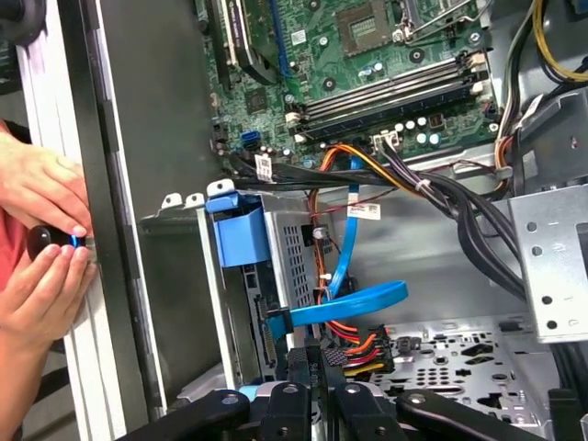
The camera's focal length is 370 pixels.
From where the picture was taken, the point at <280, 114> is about 13.5 in away.
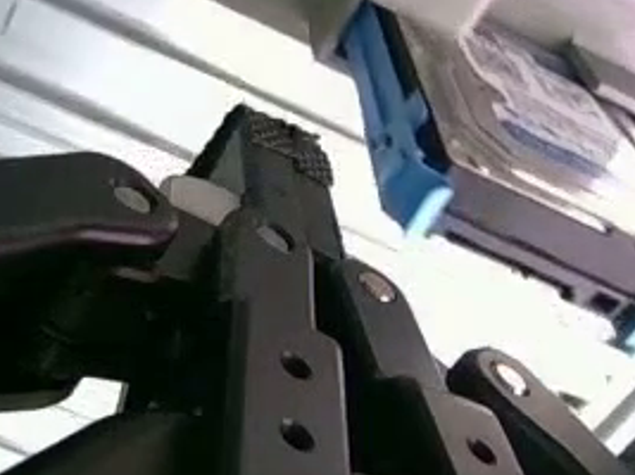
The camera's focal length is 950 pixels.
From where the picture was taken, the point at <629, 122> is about 13.4 in away.
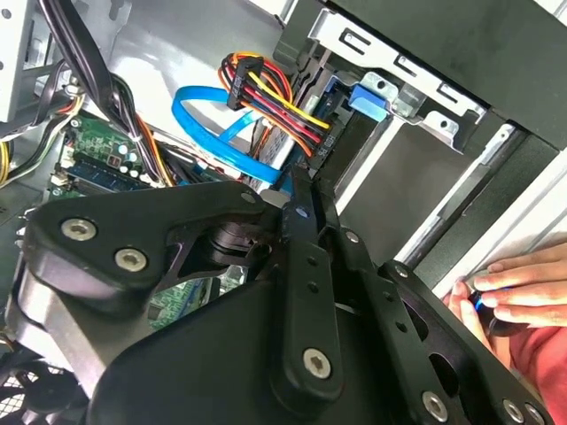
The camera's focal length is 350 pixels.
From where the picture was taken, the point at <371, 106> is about 6.0 in away.
